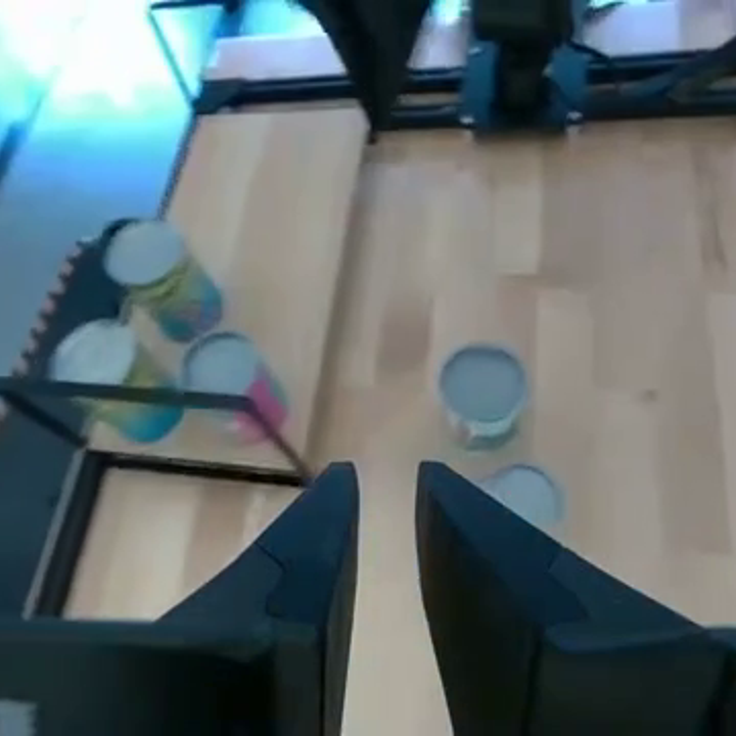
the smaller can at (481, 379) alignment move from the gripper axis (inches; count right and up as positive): 4.4, -4.7
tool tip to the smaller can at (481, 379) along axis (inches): 14.8
